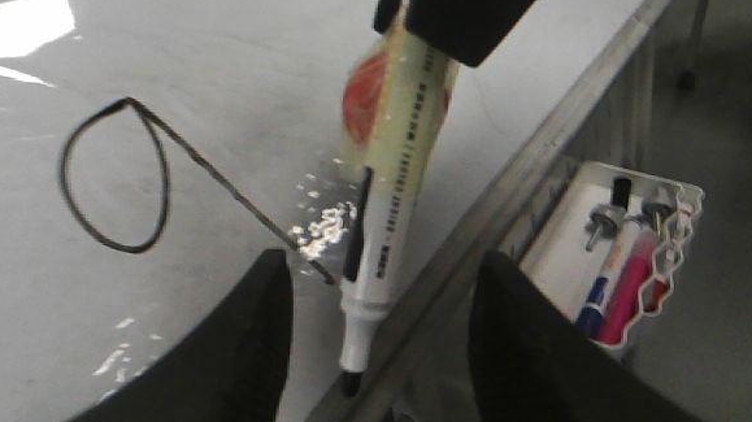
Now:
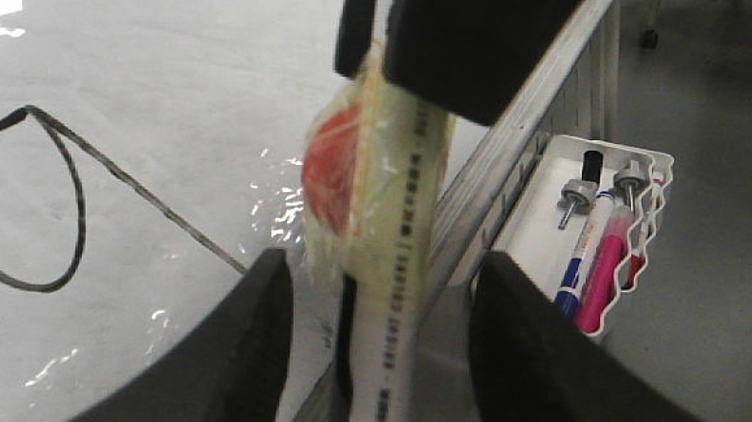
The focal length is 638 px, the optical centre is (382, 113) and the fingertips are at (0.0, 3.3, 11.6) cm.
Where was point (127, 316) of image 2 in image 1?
[200, 279]
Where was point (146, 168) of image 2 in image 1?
[221, 156]
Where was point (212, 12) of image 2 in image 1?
[279, 26]
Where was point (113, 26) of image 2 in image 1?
[198, 35]
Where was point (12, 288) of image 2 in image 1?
[107, 248]
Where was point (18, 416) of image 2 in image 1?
[106, 353]
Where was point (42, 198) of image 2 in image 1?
[135, 174]
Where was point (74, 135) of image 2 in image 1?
[164, 125]
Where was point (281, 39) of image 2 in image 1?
[336, 52]
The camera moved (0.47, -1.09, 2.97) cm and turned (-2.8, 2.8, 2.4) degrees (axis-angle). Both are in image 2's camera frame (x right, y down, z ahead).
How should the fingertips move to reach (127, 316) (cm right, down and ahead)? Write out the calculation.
In image 1: (200, 279)
Lens distortion: small
Corrected for the turn = (200, 279) rotated by (2.8, -2.8, -2.4) degrees = (175, 256)
Shift in y = 256 - 316 = -60 px
Pixels from centre = 256 - 113 = 143 px
Depth = (focal length × move down - pixels from centre × move ahead) / shift = (638 × (-1.09) - 143 × 2.97) / (-60) = (-695.42 - 424.71) / (-60) = -1120.13 / (-60) = 18.7 cm
Right of the camera = (x - centre x) × depth / focal length = (127 - 382) × 18.7 / 638 = -7.5 cm
Down from the camera = (y - centre y) × depth / focal length = (316 - 113) × 18.7 / 638 = 6.0 cm
From the fingertips = (right, down, depth) - fingertips = (-7.5, 6.0, 18.7) - (0.0, 3.3, 11.6) = (-7.5, 2.7, 7.1) cm
Between the fingers? no
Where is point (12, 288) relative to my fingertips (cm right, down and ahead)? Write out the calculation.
In image 1: (107, 248)
Lens distortion: small
Corrected for the turn = (107, 248) rotated by (2.8, -2.8, -2.4) degrees = (77, 231)
Shift in x = 77 - 12 = 65 px
Pixels from centre = 77 - 382 = -305 px
Depth = (focal length × move right - pixels from centre × move ahead) / shift = (638 × 0.47 - (-305) × 2.97) / 65 = (299.86 - (-905.85)) / 65 = 1205.71 / 65 = 18.5 cm
Right of the camera ≈ -10.5 cm
Down from the camera ≈ 5.1 cm
From the fingertips = (right, down, depth) - fingertips = (-10.5, 5.1, 18.5) - (0.0, 3.3, 11.6) = (-10.5, 1.8, 6.9) cm
Between the fingers? no
